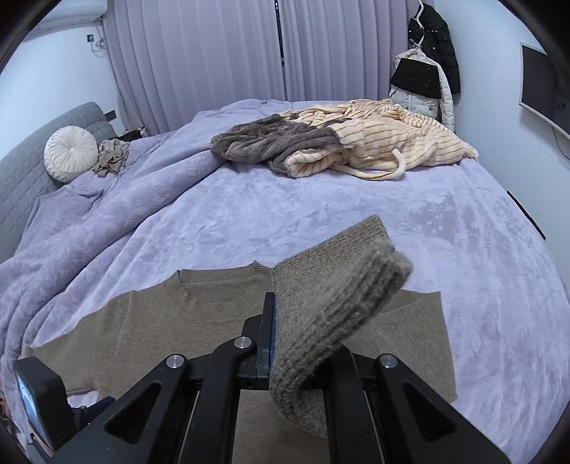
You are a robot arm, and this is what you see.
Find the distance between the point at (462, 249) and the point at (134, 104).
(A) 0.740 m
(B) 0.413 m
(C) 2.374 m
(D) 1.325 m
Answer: C
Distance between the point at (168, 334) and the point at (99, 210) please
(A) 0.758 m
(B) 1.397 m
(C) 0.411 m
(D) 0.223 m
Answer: C
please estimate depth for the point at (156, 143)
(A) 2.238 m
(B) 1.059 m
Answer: B
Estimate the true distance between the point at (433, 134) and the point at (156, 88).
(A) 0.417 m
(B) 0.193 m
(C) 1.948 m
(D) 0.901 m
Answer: C
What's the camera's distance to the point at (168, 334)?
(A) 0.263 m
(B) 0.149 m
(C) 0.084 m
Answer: A
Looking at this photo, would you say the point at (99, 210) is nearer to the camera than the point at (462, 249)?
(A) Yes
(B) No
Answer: B
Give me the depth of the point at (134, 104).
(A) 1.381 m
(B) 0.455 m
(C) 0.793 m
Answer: A
